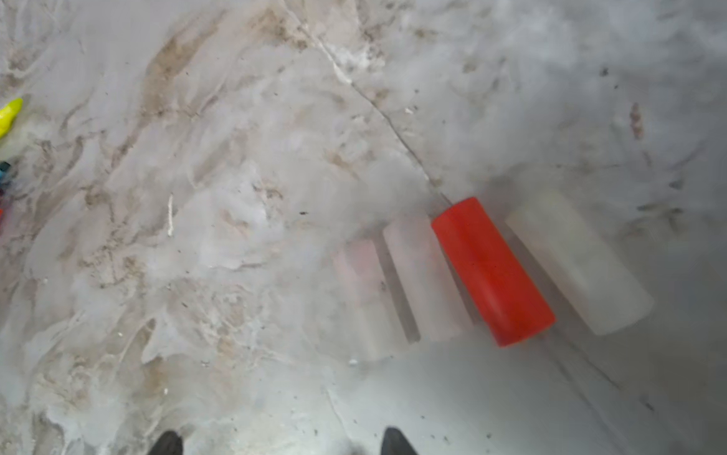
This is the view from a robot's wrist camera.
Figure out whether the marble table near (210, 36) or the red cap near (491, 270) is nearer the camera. The red cap, I think.
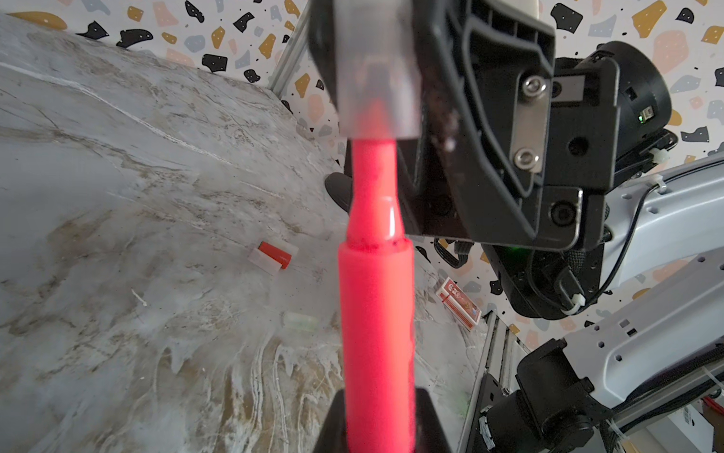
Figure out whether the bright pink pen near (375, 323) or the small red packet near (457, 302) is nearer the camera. The bright pink pen, I think.
